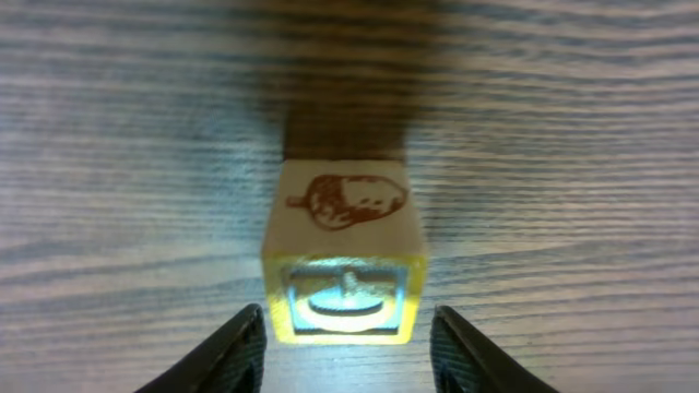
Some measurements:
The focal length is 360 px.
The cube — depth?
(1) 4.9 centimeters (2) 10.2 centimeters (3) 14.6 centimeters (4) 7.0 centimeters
4
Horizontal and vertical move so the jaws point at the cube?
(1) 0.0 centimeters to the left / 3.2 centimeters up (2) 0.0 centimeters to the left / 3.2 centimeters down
1
